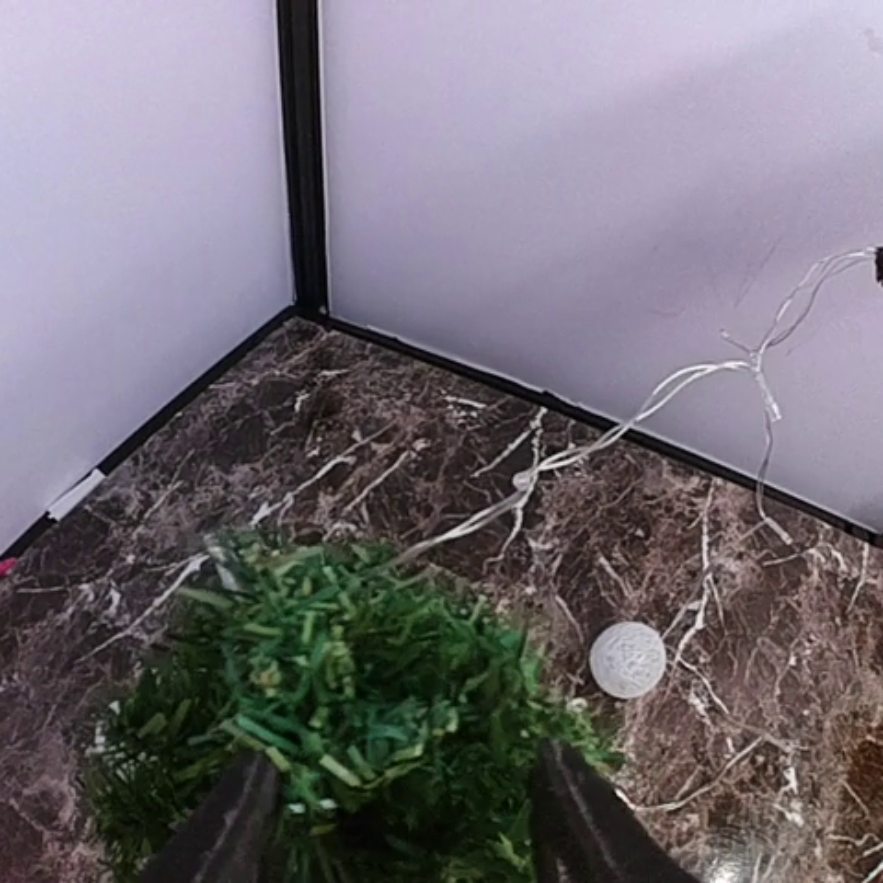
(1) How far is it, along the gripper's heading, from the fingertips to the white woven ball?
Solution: 247 millimetres.
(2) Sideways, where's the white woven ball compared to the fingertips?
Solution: 159 millimetres right.
